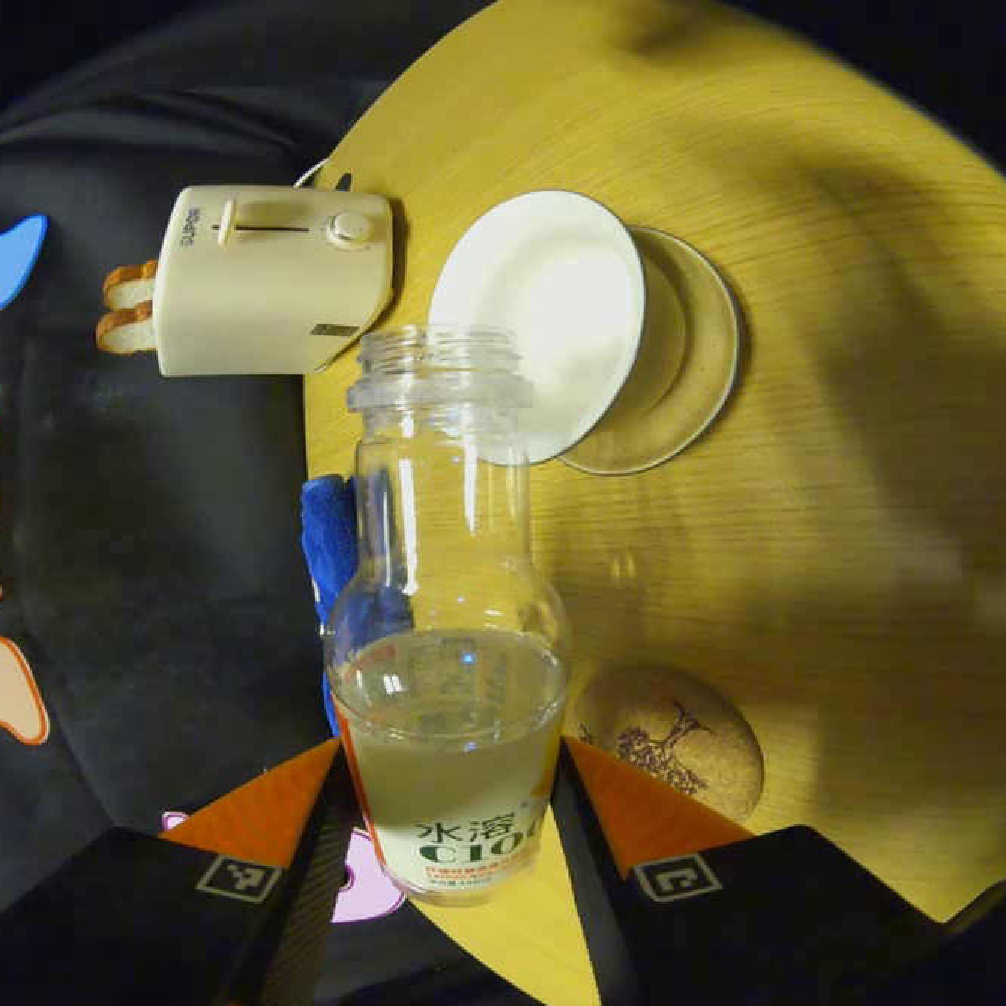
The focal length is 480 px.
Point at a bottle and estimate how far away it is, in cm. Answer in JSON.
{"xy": [448, 632], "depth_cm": 9.3}
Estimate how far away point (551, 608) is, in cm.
10.2
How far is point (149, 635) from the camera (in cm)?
38.7
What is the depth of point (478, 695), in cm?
9.3
